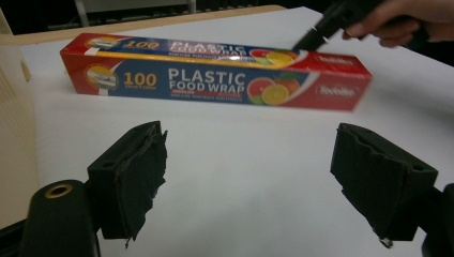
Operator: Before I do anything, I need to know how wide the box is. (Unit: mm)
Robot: Close to 71 millimetres.
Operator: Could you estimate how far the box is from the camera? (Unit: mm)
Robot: Maybe 254 millimetres.
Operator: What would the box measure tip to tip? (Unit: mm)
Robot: It's about 341 millimetres long.
